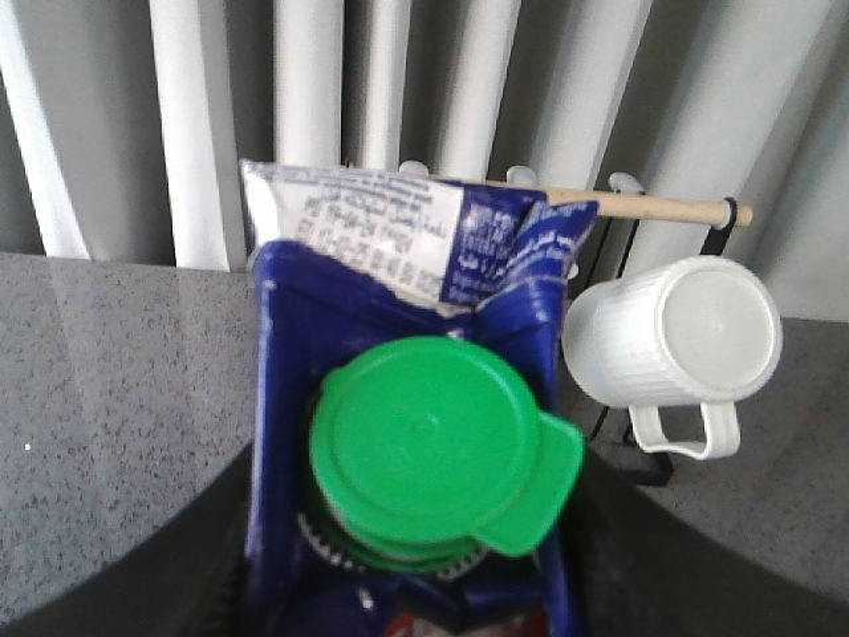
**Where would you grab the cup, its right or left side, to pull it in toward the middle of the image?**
left

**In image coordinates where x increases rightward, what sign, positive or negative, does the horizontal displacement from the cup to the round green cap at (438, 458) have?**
negative

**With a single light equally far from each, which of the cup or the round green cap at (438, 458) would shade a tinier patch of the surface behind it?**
the round green cap

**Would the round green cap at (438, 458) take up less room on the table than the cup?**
yes

